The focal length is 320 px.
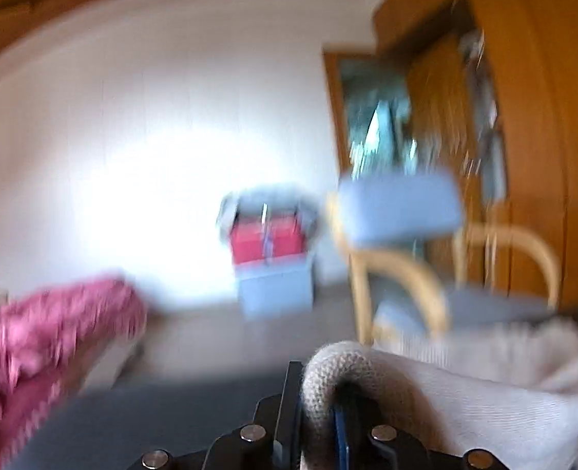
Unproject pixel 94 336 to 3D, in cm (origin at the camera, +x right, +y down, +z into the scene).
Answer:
(-82.3, 38.1, 109.3)

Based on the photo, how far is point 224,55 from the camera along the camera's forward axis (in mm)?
2382

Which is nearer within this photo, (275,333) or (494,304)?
(494,304)

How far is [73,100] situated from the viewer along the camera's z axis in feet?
7.13

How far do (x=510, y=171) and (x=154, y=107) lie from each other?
101.45 inches

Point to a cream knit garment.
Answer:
[485, 405]

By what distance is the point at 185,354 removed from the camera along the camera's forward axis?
5.731 feet

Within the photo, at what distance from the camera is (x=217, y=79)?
2398 mm

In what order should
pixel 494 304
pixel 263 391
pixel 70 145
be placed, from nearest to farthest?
pixel 263 391
pixel 494 304
pixel 70 145

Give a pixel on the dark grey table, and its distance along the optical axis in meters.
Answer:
(91,441), 0.318 meters

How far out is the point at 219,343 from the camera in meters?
1.85

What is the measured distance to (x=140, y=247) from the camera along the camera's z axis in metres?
2.40

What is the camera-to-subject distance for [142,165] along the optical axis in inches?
92.63

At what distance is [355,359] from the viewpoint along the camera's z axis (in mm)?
95

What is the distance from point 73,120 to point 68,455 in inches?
111.51

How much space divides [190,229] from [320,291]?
1.18 metres

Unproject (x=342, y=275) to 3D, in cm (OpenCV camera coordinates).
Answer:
(45.5, 34.5, 267.5)

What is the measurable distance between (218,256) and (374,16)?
2660mm

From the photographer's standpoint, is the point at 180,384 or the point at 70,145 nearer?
the point at 180,384

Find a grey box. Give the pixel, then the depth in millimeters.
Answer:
(275, 289), 2182 millimeters
